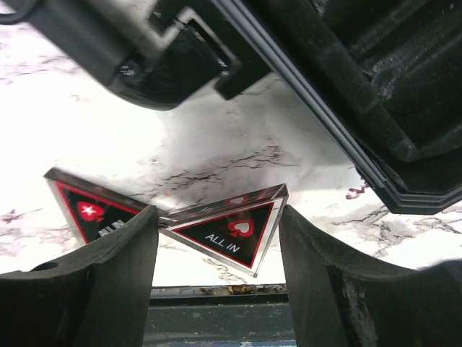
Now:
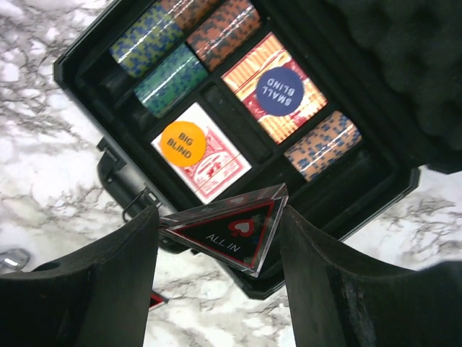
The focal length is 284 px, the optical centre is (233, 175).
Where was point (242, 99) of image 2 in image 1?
out of view
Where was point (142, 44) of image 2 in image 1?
out of view
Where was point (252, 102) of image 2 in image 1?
out of view
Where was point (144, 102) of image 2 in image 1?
out of view
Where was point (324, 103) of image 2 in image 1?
out of view
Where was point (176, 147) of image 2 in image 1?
out of view
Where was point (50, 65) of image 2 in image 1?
out of view
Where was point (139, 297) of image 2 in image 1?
on the gripper
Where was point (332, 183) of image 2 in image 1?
out of view
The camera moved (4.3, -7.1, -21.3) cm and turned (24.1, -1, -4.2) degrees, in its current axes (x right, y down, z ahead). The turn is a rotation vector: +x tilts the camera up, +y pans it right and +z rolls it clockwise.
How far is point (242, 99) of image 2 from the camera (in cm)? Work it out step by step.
In image 1: out of view, so can't triangulate
Depth by eye ≈ 28.8 cm
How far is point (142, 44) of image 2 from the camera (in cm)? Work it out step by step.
In image 1: out of view, so can't triangulate
Depth by eye ≈ 26.8 cm
